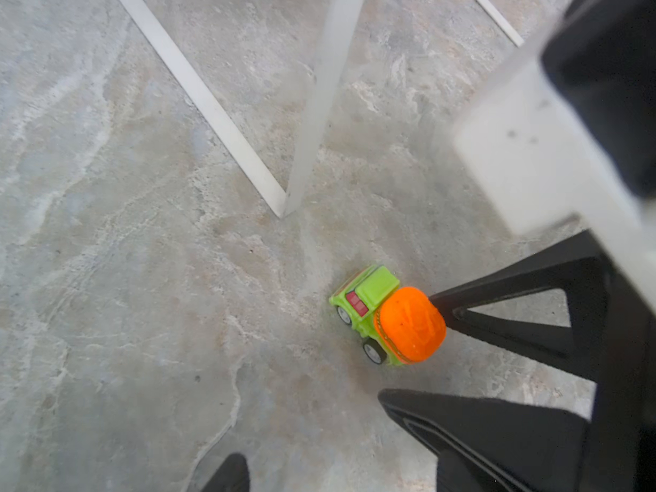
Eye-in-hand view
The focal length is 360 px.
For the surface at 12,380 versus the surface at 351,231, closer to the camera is the surface at 12,380.
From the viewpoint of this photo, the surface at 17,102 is 7.3 in away.
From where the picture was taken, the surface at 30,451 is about 5.2 in away.
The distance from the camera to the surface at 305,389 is 6.5 in.
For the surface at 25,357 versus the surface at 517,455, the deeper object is the surface at 25,357.
